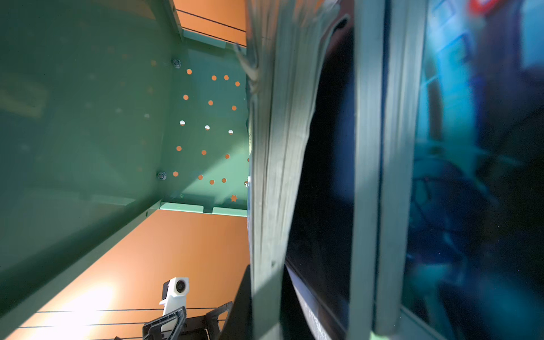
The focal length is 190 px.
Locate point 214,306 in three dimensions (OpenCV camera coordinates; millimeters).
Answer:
(-175, 455, 655)

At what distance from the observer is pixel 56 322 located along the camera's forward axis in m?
0.552

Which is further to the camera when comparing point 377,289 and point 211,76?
point 211,76

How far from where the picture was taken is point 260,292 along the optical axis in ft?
0.213

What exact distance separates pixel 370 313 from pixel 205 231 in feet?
2.267

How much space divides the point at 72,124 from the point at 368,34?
0.133m

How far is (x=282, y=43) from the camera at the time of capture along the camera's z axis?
0.059 meters

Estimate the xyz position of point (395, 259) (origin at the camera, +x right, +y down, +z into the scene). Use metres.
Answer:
(0.047, 0.032, 0.069)

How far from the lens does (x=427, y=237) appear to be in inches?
2.55

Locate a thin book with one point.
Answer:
(265, 176)

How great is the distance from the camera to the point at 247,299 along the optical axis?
0.229ft

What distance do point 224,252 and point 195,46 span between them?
24.72 inches

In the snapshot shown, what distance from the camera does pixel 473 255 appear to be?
5.3cm

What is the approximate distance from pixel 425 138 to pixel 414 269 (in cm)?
4.4

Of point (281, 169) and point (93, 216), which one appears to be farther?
point (93, 216)

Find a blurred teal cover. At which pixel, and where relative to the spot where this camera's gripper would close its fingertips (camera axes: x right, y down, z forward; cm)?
(471, 176), offset (6.1, -4.7, -3.9)

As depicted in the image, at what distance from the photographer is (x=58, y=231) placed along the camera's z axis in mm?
91

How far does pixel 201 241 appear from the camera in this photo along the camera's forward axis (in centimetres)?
67.8

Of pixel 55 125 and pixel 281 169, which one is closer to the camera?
pixel 281 169
